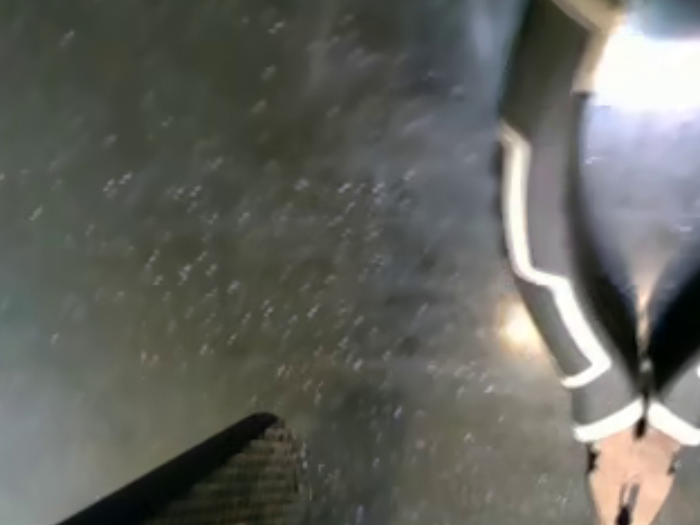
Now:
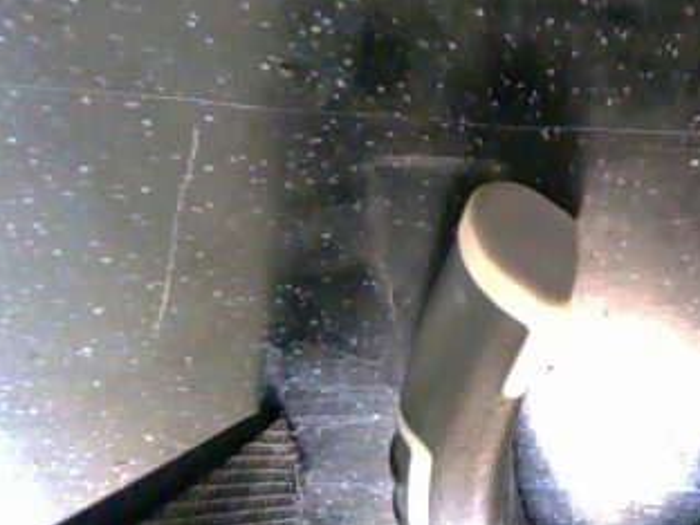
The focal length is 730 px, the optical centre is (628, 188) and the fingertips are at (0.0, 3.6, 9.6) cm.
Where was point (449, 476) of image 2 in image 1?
[541, 160]
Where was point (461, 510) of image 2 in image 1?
[547, 196]
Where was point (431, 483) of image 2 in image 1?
[529, 169]
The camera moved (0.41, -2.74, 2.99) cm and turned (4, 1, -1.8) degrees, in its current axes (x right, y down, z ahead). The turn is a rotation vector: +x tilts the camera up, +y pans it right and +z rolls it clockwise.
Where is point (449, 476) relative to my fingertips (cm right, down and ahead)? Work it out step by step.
Same point in image 1: (541, 160)
Lens distortion: small
Corrected for the turn = (541, 160) rotated by (-4, -1, 1.8) degrees = (528, 208)
Disparity in y = 208 − 476 = -268 px
Pixels from centre = 208 − 188 = 20 px
Depth = (focal length × move down − pixels from centre × move ahead) ÷ disparity = (730 × (-2.74) − 20 × 2.99) ÷ (-268) = (-2000.2 − 59.8) ÷ (-268) = -2060 ÷ (-268) = 7.7 cm
Right of the camera = (x − centre x) × depth ÷ focal length = (449 − 628) × 7.7 ÷ 730 = -1.9 cm
Down from the camera = (y − centre y) × depth ÷ focal length = (476 − 188) × 7.7 ÷ 730 = 3.0 cm
From the fingertips = (right, down, depth) − fingertips = (-1.9, 3.0, 7.7) − (0.0, 3.6, 9.6) = (-1.9, -0.6, -1.9) cm
Between the fingers? maybe
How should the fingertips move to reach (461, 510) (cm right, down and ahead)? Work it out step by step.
Same point in image 1: (547, 196)
Lens distortion: small
Corrected for the turn = (547, 196) rotated by (-4, -1, 1.8) degrees = (533, 244)
Disparity in y = 244 − 510 = -266 px
Pixels from centre = 244 − 188 = 56 px
Depth = (focal length × move down − pixels from centre × move ahead) ÷ disparity = (730 × (-2.74) − 56 × 2.99) ÷ (-266) = (-2000.2 − 167.44) ÷ (-266) = -2167.64 ÷ (-266) = 8.1 cm
Right of the camera = (x − centre x) × depth ÷ focal length = (461 − 628) × 8.1 ÷ 730 = -1.9 cm
Down from the camera = (y − centre y) × depth ÷ focal length = (510 − 188) × 8.1 ÷ 730 = 3.6 cm
From the fingertips = (right, down, depth) − fingertips = (-1.9, 3.6, 8.1) − (0.0, 3.6, 9.6) = (-1.9, 0.0, -1.5) cm
Between the fingers? yes
